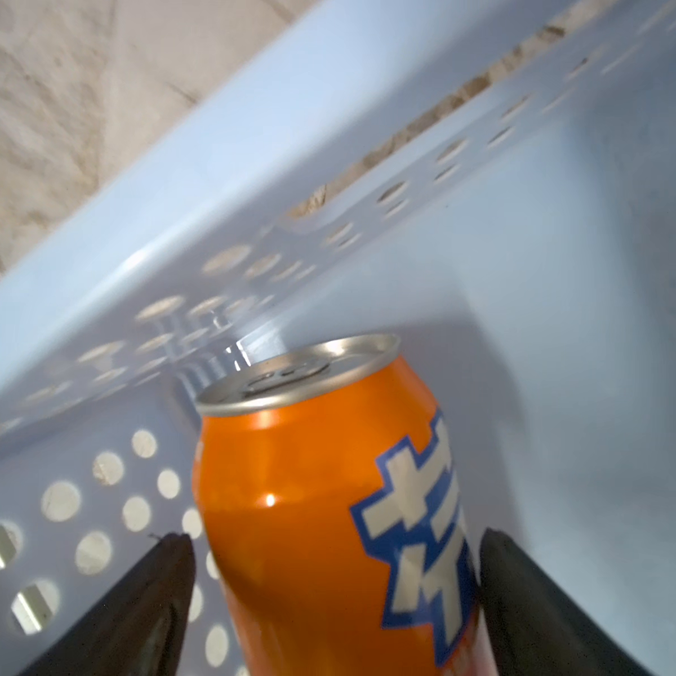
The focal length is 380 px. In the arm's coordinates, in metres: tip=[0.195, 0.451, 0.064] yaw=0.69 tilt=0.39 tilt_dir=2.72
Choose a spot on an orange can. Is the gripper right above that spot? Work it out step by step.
Orange can: pixel (327, 494)
Spot straight below the gripper: (338, 552)
Gap right in the picture ≈ 0.001 m
Gap up in the picture ≈ 0.025 m
Picture right, in the arm's axes = (cos(yaw), sin(yaw)) = (cos(0.69), sin(0.69)) = (0.771, 0.637)
Picture up, in the arm's axes = (-sin(yaw), cos(yaw)) = (-0.637, 0.771)
Move = gap right × picture right + gap up × picture up = 0.001 × (0.771, 0.637) + 0.025 × (-0.637, 0.771) = (-0.015, 0.020) m
New position = tip + move = (0.195, 0.451) + (-0.015, 0.020) = (0.180, 0.471) m
Distance to move = √((-0.015)² + 0.020²) = 0.025 m
Lined up (within 0.02 m)? 0.025 ≥ 0.02, so no
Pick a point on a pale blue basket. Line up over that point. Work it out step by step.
Pale blue basket: pixel (646, 360)
Spot straight below the gripper: (338, 552)
Gap right in the picture ≈ 0.086 m
Gap up in the picture ≈ 0.042 m
Picture right, in the arm's axes = (cos(yaw), sin(yaw)) = (cos(0.69), sin(0.69)) = (0.771, 0.637)
Picture up, in the arm's axes = (-sin(yaw), cos(yaw)) = (-0.637, 0.771)
Move = gap right × picture right + gap up × picture up = 0.086 × (0.771, 0.637) + 0.042 × (-0.637, 0.771) = (0.040, 0.087) m
New position = tip + move = (0.195, 0.451) + (0.040, 0.087) = (0.235, 0.538) m
Distance to move = √(0.040² + 0.087²) = 0.096 m
Lined up before moving (within 0.02 m)? 0.096 ≥ 0.02, so no
